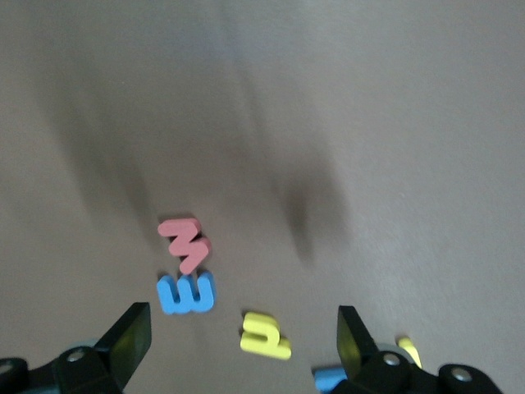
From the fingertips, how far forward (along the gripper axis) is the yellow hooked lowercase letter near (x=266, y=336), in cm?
4.2 cm.
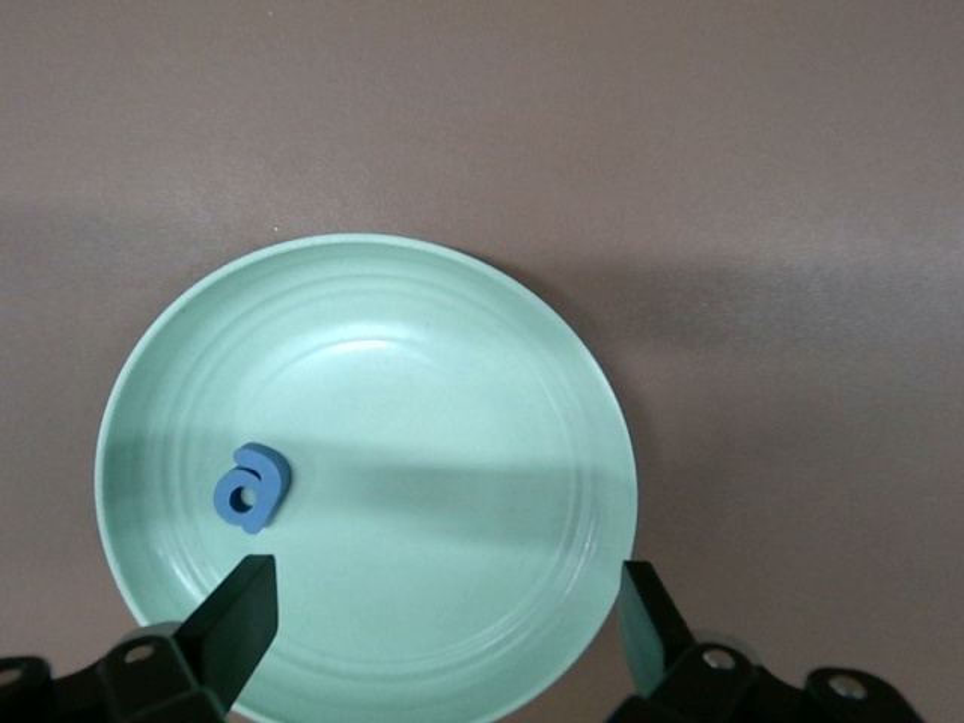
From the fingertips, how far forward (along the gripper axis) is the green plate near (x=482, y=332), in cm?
6.4 cm.
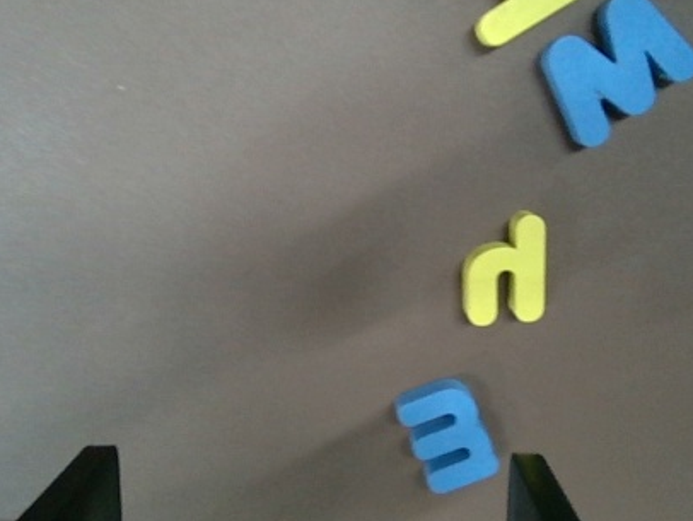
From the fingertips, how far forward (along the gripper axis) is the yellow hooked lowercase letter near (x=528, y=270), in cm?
3.6 cm.
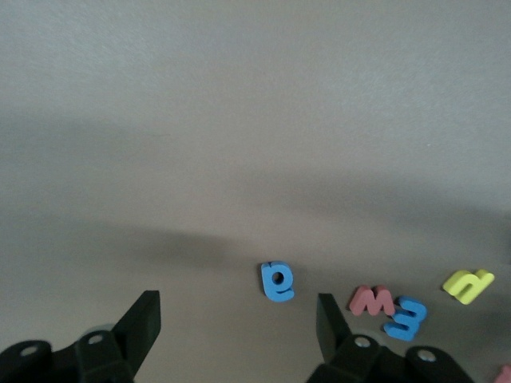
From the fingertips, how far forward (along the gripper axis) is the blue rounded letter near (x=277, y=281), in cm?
8.5 cm.
